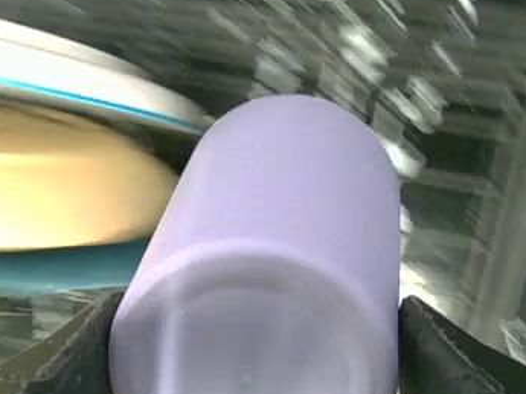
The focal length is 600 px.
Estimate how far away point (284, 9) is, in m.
0.353
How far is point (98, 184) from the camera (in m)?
0.251
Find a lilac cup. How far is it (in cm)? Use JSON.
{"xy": [255, 324], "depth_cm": 11.6}
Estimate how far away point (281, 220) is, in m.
0.122
